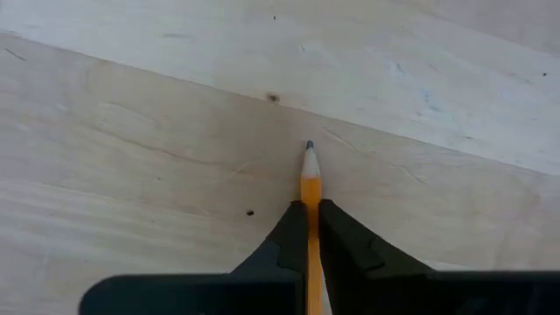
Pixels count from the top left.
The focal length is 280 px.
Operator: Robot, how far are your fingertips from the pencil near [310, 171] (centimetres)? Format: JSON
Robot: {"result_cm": 1.9}
